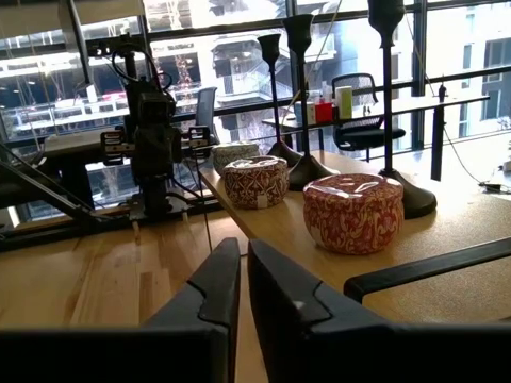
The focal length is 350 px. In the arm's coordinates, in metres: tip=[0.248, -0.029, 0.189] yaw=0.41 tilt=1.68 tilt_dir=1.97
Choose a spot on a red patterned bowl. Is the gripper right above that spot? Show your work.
Red patterned bowl: at (353, 214)
Going straight down, the gripper lands: below the image
Offset right in the image ≈ 0.069 m
Offset up in the image ≈ 0.099 m
Image right, in the arm's axes = (cos(yaw), sin(yaw)) = (cos(0.41), sin(0.41)) = (0.917, 0.399)
Image up, in the arm's axes = (-sin(yaw), cos(yaw)) = (-0.399, 0.917)
Move = offset right · image right + offset up · image up = 0.069 · (0.917, 0.399) + 0.099 · (-0.399, 0.917) = (0.024, 0.118) m
New position = tip + move = (0.248, -0.029) + (0.024, 0.118) = (0.272, 0.089) m
Distance to move = √(0.024² + 0.118²) = 0.120 m
Lined up (within 0.02 m)? 0.120 ≥ 0.02, so no
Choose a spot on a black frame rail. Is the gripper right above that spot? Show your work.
Black frame rail: at (417, 270)
Going straight down, the gripper lands: below the image
Offset right in the image ≈ 0.093 m
Offset up in the image ≈ 0.072 m
Image right, in the arm's axes = (cos(yaw), sin(yaw)) = (cos(0.41), sin(0.41)) = (0.917, 0.399)
Image up, in the arm's axes = (-sin(yaw), cos(yaw)) = (-0.399, 0.917)
Move = offset right · image right + offset up · image up = 0.093 · (0.917, 0.399) + 0.072 · (-0.399, 0.917) = (0.057, 0.103) m
New position = tip + move = (0.248, -0.029) + (0.057, 0.103) = (0.305, 0.074) m
Distance to move = √(0.057² + 0.103²) = 0.118 m
Lined up (within 0.02 m)? 0.118 ≥ 0.02, so no
